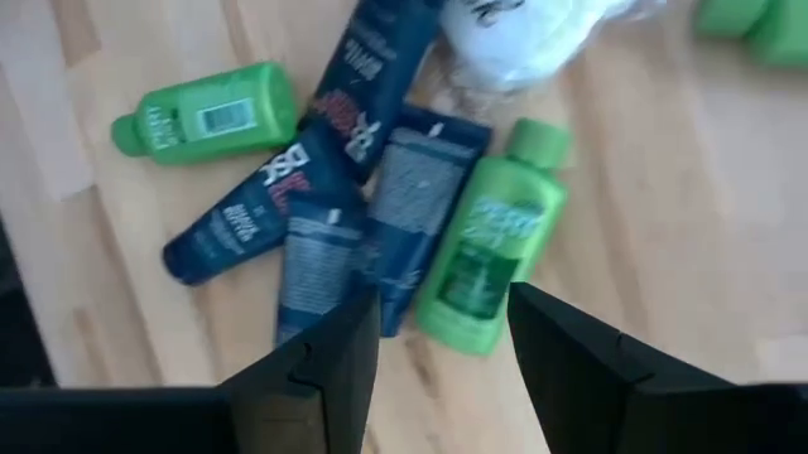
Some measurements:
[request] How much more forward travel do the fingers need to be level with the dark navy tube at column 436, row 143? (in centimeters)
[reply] ~7.8 cm
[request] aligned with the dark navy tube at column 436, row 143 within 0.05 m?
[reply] yes
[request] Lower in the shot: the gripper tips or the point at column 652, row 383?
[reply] the point at column 652, row 383
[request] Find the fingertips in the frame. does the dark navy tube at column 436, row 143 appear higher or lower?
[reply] higher
